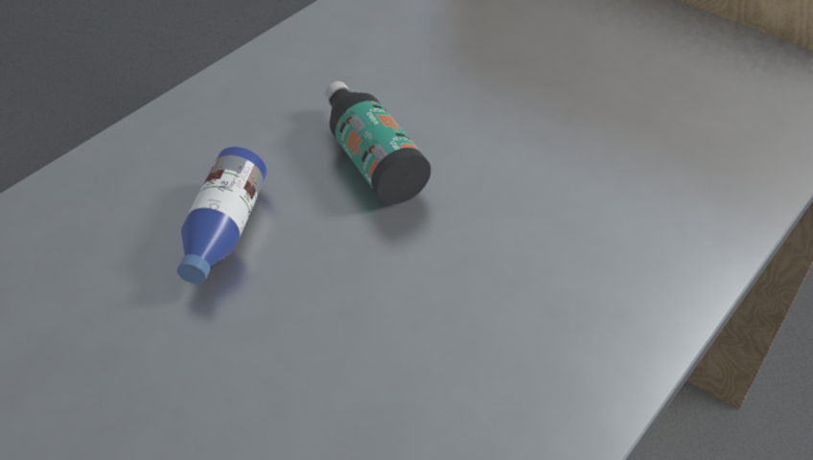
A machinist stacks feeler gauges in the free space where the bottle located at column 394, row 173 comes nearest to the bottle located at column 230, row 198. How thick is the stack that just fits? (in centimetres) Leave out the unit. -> 9
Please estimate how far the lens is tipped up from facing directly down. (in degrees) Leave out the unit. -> 44
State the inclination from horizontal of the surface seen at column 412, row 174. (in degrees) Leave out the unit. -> 90
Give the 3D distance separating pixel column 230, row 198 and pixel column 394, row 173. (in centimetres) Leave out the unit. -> 18
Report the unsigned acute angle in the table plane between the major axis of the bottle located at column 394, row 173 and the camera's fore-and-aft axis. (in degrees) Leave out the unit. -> 28
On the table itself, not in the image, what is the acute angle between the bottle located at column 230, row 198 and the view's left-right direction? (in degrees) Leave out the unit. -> 80
